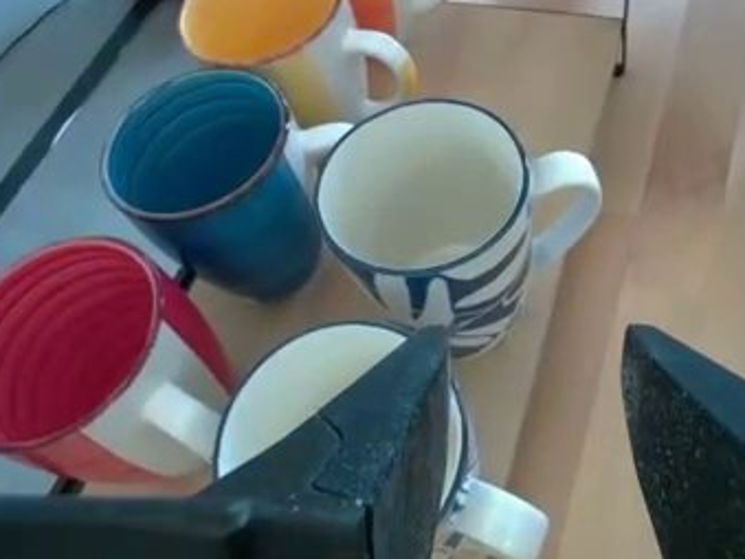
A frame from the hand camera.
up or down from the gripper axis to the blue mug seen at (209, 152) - Down
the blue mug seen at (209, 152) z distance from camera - 35.7 centimetres
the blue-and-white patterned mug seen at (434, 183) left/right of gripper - Left
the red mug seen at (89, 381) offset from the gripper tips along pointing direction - 17.8 centimetres
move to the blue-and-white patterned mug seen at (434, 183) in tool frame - Left 2.5 centimetres, then down 3.0 centimetres, then forward 19.1 centimetres
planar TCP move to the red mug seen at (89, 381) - Left 18.1 centimetres, then down 11.8 centimetres
